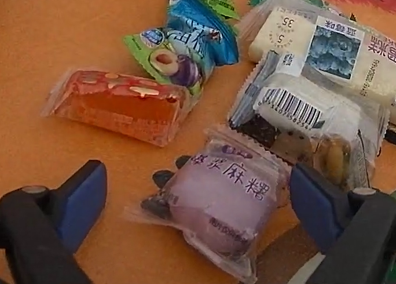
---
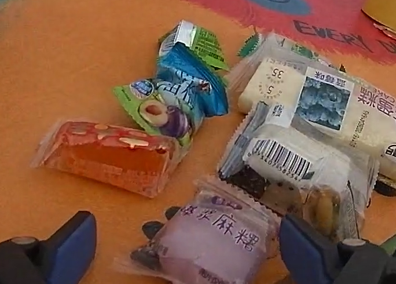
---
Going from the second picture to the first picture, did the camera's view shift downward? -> yes
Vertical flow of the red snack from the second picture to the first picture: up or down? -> up
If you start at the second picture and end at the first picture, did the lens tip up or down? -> down
